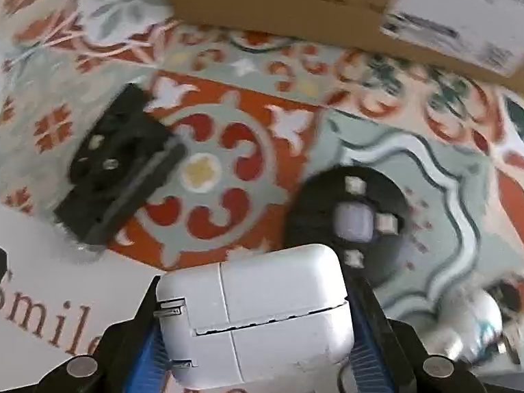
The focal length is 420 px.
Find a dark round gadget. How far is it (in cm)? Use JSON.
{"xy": [349, 209], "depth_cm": 16.3}
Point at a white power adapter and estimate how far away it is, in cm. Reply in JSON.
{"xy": [273, 313], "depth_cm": 8.8}
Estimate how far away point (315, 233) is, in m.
0.16
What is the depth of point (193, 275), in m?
0.09
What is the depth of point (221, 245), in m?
0.19
